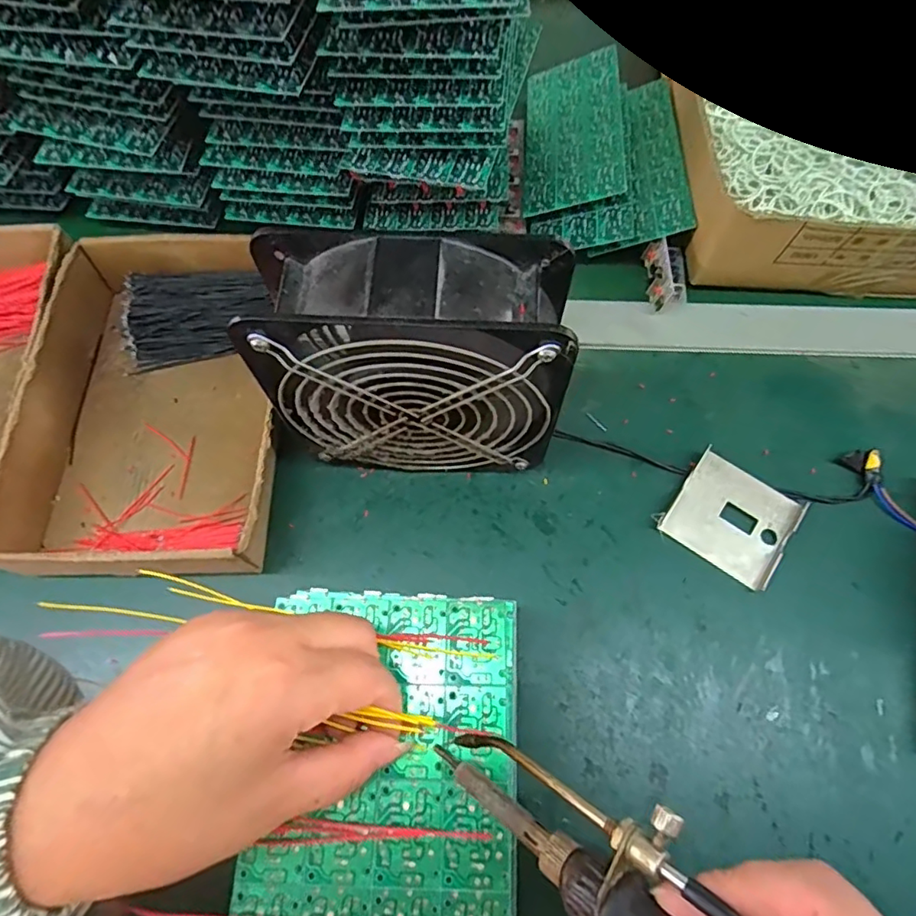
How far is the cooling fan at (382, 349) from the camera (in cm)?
30.3
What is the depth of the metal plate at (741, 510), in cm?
34.3
